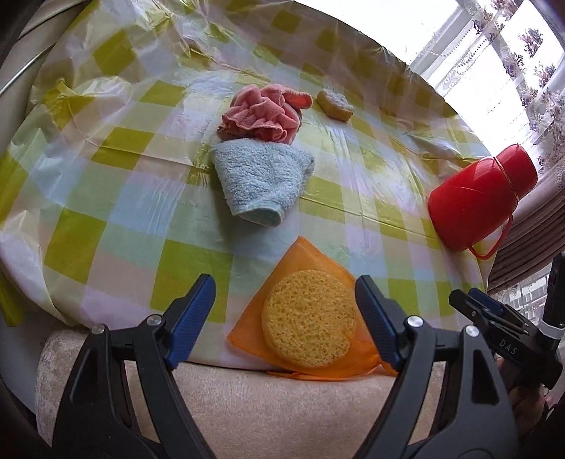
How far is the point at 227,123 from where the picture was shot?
0.660ft

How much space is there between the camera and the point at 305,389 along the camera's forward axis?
0.390ft

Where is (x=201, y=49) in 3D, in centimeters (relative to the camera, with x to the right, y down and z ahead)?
(-14.6, -30.1, 27.2)

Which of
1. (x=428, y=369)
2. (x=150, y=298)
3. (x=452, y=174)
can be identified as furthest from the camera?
(x=452, y=174)

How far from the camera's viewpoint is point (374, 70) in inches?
16.26

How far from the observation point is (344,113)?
0.337 m

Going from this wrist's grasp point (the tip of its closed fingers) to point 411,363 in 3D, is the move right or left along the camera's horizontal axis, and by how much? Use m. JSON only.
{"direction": "right", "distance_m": 0.041}

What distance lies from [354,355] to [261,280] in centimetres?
9.6

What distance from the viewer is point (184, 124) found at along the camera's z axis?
0.695ft

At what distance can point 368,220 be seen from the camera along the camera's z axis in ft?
0.818

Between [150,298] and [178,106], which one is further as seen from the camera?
[178,106]

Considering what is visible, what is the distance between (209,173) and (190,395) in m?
0.183

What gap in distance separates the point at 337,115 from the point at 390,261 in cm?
25.7

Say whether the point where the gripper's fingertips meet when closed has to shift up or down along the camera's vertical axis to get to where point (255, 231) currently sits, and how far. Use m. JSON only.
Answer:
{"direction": "up", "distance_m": 0.027}

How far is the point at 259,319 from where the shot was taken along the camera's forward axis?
14.1 centimetres

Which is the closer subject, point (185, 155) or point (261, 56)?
point (185, 155)

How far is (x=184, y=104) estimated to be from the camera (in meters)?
0.227

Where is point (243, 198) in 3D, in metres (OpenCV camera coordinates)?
(-0.030, -0.017, 0.157)

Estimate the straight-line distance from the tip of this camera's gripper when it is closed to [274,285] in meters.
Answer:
0.028

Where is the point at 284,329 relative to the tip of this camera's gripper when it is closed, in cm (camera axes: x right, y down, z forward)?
(0.0, 3.9, 0.7)

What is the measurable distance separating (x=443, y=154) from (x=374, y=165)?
0.296 meters

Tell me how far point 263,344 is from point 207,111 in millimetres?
257

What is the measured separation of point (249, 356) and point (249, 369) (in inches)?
0.43

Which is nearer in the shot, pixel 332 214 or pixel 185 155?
pixel 185 155

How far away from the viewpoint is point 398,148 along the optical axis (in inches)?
16.19

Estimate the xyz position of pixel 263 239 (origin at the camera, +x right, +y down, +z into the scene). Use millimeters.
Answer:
(-17, 15, 185)

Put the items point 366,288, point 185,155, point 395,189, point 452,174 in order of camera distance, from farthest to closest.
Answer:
point 452,174, point 395,189, point 185,155, point 366,288
